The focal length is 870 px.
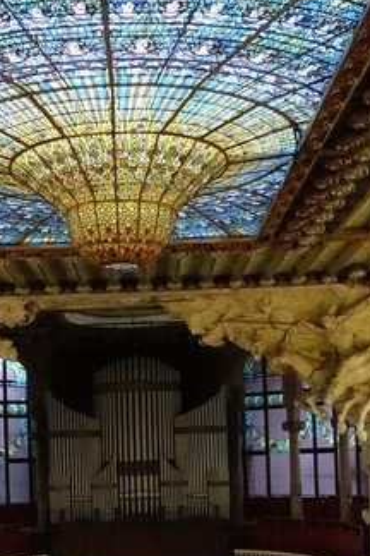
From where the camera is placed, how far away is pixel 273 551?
773 inches

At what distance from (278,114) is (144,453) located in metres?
13.9

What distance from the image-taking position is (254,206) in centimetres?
1108

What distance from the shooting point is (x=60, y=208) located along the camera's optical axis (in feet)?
28.6

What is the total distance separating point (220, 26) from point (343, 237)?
6554 mm

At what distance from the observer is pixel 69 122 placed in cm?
798

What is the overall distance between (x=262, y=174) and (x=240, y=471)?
41.0 ft

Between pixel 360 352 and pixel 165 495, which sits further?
pixel 165 495

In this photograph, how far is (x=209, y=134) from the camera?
8378mm

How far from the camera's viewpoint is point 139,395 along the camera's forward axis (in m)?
21.1

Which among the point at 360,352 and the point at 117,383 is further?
the point at 117,383

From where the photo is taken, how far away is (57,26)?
6422 millimetres

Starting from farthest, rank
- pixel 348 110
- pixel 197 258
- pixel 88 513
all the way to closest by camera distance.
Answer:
pixel 88 513, pixel 197 258, pixel 348 110

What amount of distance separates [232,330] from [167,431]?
19.3 feet

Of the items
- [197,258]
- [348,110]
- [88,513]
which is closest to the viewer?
[348,110]

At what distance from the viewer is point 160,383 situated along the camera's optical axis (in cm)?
2126

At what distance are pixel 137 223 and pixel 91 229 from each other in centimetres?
45

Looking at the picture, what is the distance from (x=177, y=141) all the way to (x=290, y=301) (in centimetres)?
789

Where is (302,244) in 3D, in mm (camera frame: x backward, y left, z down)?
(-12651, -1641, -428)

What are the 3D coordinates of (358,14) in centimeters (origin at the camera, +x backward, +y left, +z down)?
(-648, -118, -176)

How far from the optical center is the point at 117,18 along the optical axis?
638 centimetres

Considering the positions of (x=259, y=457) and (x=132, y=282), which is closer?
(x=132, y=282)

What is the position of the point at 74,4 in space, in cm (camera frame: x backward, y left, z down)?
(-614, 74, -177)
